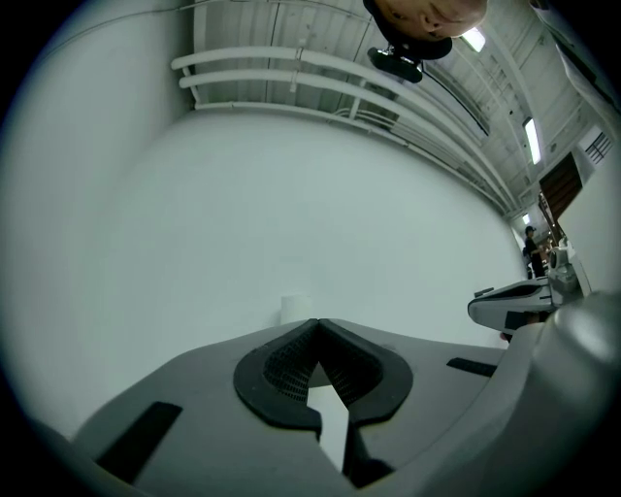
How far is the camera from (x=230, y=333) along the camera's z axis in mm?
328

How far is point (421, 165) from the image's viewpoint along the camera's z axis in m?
1.077

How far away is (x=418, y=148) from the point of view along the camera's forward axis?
1.027 m

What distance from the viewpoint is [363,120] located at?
3.156ft

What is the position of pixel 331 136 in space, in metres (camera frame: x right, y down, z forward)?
(0.145, -0.828, 0.912)

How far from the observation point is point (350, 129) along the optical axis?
1030 mm

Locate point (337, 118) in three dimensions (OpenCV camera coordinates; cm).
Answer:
(20.1, -102.3, 91.6)

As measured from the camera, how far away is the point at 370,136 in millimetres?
1061

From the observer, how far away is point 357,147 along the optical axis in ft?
3.059

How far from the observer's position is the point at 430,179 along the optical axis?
3.404 ft

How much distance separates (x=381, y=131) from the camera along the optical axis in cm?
95.1

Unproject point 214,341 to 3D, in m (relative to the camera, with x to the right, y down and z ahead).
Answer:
(-0.253, 0.241, 0.308)
